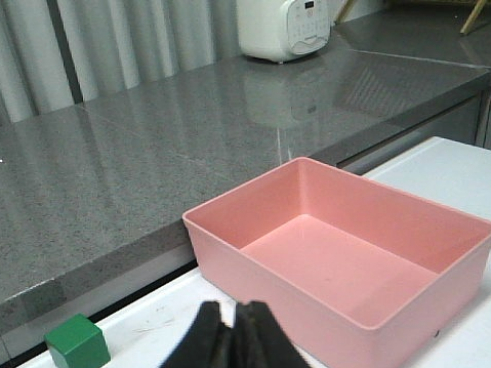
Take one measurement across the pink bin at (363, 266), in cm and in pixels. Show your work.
Real span ≈ 32.1 cm
Opposite edges: (250, 181), (447, 320)
Span in the image = sqrt((447 - 250)^2 + (320 - 181)^2) = 241 px
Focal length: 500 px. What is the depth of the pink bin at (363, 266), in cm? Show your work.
Distance from the camera = focal length * real span / span in the image = 500 * 32.1 / 241 = 66.6 cm
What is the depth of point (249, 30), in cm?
128.2
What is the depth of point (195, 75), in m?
1.285
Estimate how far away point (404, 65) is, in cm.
117.7
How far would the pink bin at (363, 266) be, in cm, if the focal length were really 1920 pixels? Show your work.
Distance from the camera = focal length * real span / span in the image = 1920 * 32.1 / 241 = 255.7 cm
